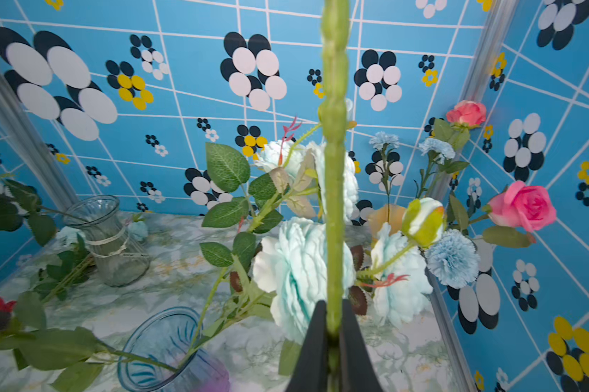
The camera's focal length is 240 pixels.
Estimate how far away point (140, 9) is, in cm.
52.6
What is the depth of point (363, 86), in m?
0.615
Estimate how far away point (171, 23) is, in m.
0.540
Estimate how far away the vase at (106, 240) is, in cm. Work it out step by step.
Real size ≈ 22.6 cm
Opposite edges: (84, 199), (130, 283)
Size in the image = √((130 − 84)² + (283 − 199)²) = 96 px
Depth = focal length × real size ÷ size in the image = 240 × 22.6 ÷ 96 = 56.5 cm
